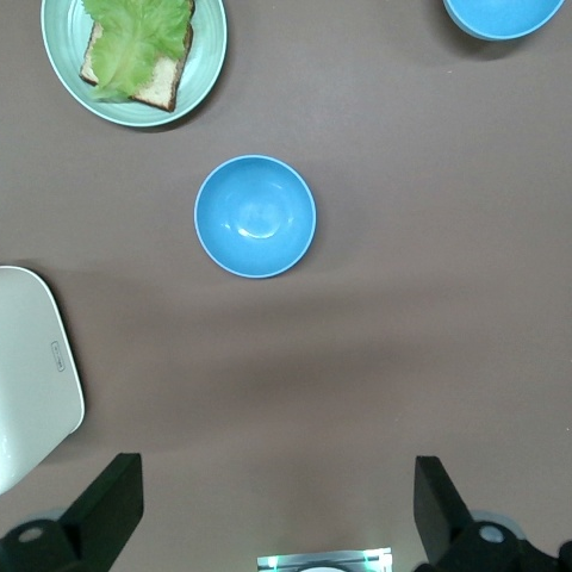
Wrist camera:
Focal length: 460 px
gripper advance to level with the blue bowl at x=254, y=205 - 395mm
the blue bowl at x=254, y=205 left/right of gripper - left
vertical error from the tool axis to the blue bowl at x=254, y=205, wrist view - up by 129mm
